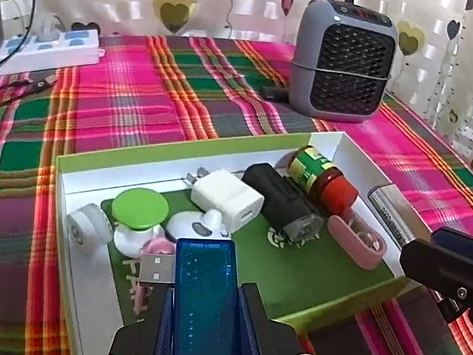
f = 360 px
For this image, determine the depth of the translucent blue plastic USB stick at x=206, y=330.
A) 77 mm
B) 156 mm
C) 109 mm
C)
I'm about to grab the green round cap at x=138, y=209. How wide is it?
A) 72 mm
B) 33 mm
B)
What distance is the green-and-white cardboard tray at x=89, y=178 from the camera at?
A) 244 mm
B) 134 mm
A)
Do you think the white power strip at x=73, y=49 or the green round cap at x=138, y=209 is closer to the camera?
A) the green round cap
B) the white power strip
A)
